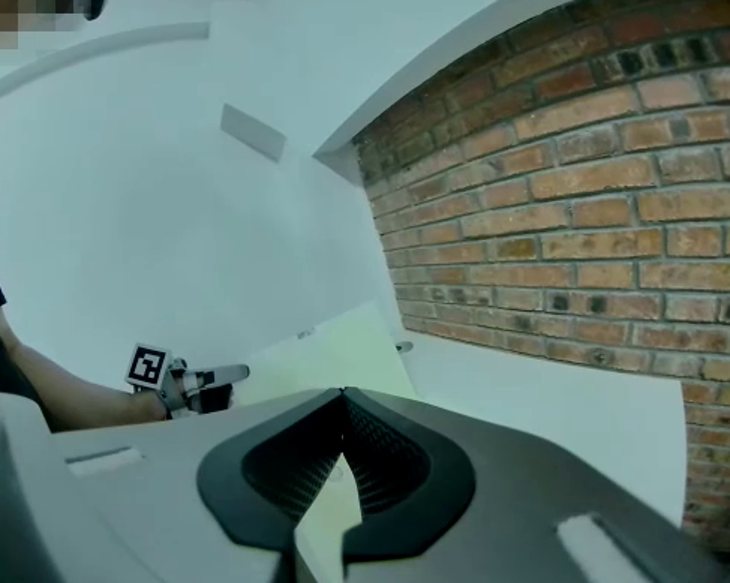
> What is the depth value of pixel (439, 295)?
Approx. 65.8 cm.
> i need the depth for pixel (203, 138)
Approx. 54.7 cm.
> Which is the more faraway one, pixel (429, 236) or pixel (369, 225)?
Pixel (369, 225).
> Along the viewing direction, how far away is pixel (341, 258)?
Approx. 71.6 cm.
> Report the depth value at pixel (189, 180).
Approx. 54.9 cm.
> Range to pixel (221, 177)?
Approx. 59.8 cm.
